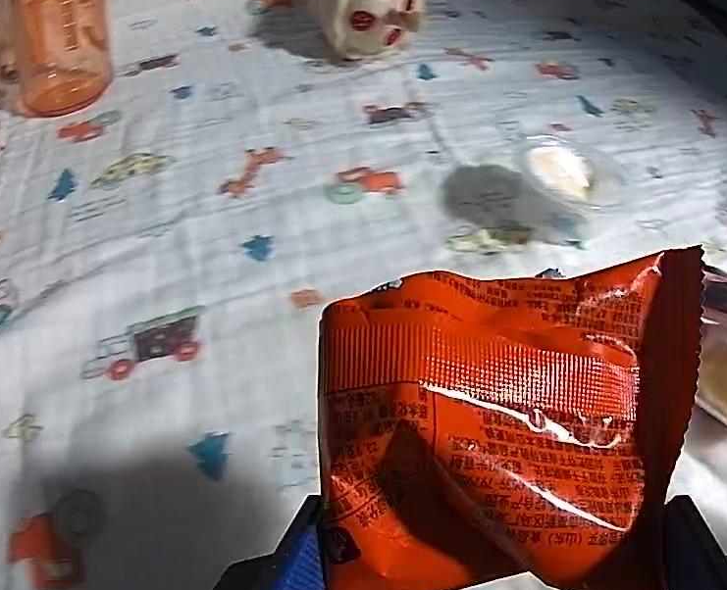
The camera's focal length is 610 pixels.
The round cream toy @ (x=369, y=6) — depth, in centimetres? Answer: 40.8 cm.
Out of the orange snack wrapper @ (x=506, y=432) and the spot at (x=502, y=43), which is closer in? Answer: The orange snack wrapper @ (x=506, y=432).
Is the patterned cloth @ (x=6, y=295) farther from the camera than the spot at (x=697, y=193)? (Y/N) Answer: N.
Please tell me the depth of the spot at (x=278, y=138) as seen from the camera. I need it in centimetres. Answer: 36.4 cm.
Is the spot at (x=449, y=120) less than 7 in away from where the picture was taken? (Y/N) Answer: N.
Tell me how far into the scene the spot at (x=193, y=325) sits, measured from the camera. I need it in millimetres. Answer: 259 mm.
